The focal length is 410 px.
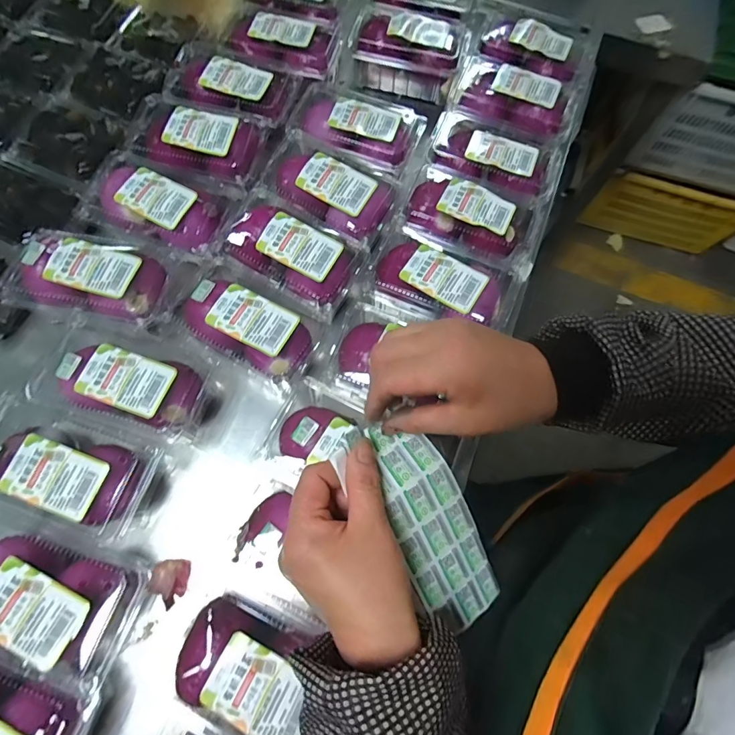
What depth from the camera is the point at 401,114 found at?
1.852ft

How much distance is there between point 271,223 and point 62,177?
30.1 cm

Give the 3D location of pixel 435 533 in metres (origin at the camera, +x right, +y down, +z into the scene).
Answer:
(0.048, 0.117, 0.289)

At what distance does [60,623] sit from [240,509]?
175mm

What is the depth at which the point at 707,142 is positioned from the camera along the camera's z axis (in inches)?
40.33

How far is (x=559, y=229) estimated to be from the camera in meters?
1.294

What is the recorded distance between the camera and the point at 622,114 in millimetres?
1017

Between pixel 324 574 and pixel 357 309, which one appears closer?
pixel 324 574

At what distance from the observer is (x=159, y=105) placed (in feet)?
1.817

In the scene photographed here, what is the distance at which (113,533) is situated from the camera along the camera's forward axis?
0.407 metres

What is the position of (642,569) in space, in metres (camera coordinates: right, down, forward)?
(0.124, 0.091, 0.185)

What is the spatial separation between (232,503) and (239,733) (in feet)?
0.669

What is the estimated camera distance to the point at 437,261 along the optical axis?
473 millimetres

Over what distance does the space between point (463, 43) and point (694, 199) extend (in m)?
0.973

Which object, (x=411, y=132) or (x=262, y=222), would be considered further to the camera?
(x=411, y=132)

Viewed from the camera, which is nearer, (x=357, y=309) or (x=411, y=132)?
(x=357, y=309)

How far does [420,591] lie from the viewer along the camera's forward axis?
282mm

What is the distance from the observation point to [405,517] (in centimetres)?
28.1

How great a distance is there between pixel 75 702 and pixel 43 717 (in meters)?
0.022

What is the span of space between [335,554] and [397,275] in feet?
1.055

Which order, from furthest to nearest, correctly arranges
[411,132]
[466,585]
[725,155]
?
[725,155]
[411,132]
[466,585]

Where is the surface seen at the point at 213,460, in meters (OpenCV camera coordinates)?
(-0.185, 0.112, 0.496)

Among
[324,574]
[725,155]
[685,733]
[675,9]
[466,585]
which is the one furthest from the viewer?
[725,155]
